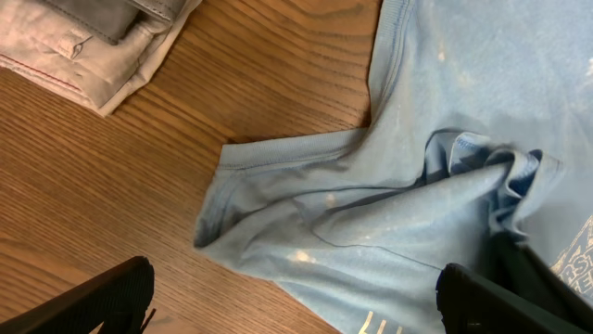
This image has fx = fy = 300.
[request] Is the fabric near (x=343, y=212) located at the right of the gripper, in this picture? True or false?
[reply] True
[request] Would the gripper still be short of the fabric near (x=343, y=212) after advancing 8cm in the direction it points? True or false?
[reply] True
